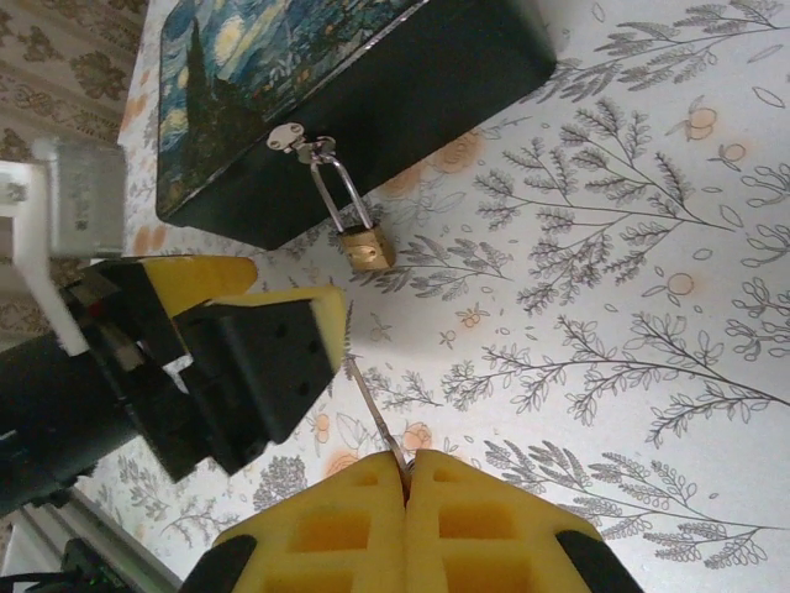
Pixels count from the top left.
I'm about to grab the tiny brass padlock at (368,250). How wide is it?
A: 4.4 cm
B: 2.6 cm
B

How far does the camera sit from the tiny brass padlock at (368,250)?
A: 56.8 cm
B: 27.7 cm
B

